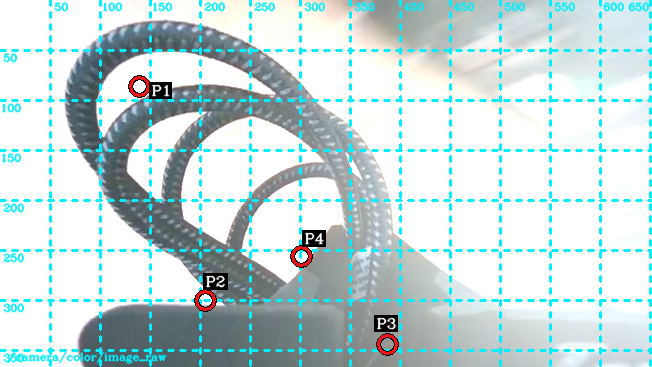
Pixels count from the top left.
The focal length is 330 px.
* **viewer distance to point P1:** 31.5 cm
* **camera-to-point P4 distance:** 30.5 cm
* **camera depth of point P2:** 26.4 cm
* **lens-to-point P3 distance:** 7.8 cm
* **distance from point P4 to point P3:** 23.2 cm
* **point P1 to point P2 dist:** 21.2 cm
